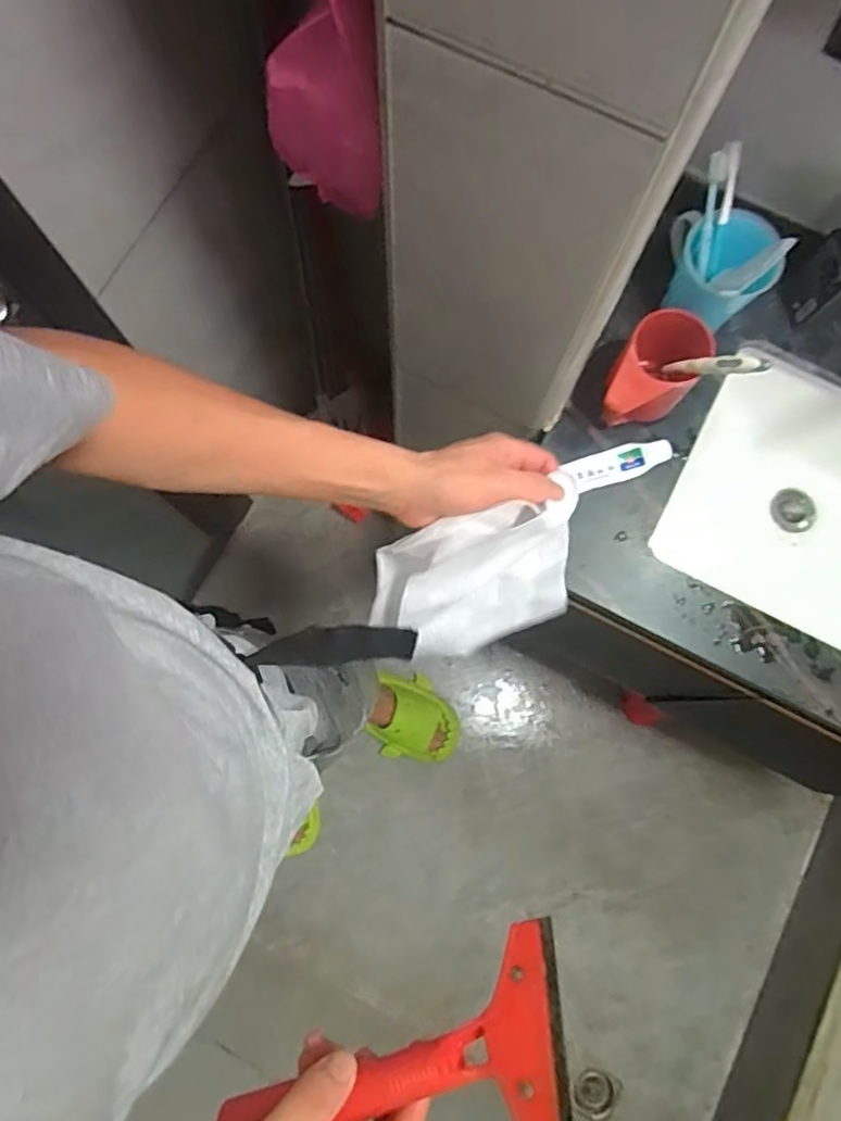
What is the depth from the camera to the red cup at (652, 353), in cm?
68.9
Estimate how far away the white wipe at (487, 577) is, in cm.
54.6
